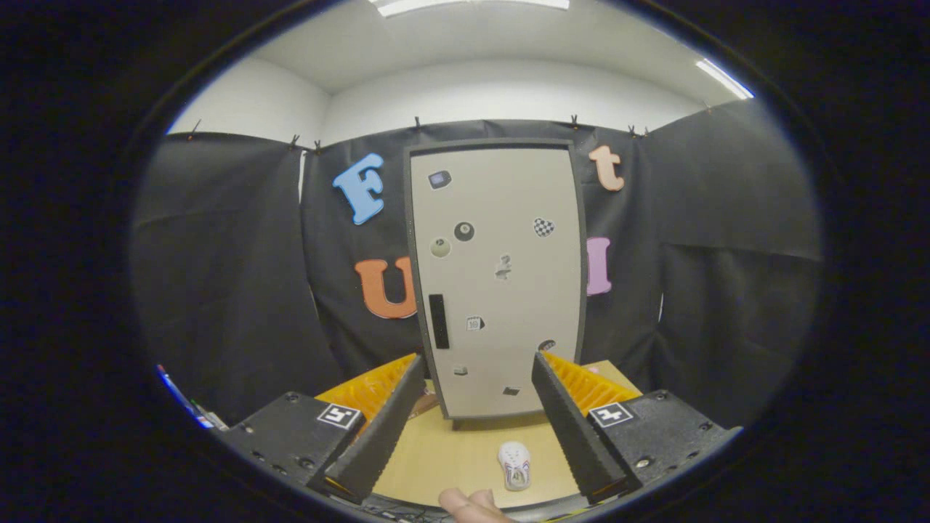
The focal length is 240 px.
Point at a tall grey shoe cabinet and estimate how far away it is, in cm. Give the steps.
Position in the image: (498, 284)
Endpoints: (414, 287), (582, 268)
Apparent span = √((582 - 414)² + (287 - 268)²) = 169 px
True span ≈ 38.5 cm
Distance = focal length · true span / apparent span = 240 · 38.5 / 169 = 54.7 cm
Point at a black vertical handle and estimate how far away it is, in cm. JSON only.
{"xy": [438, 322], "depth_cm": 53.7}
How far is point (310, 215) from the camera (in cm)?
95.1
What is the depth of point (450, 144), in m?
0.460
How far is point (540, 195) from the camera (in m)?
0.480
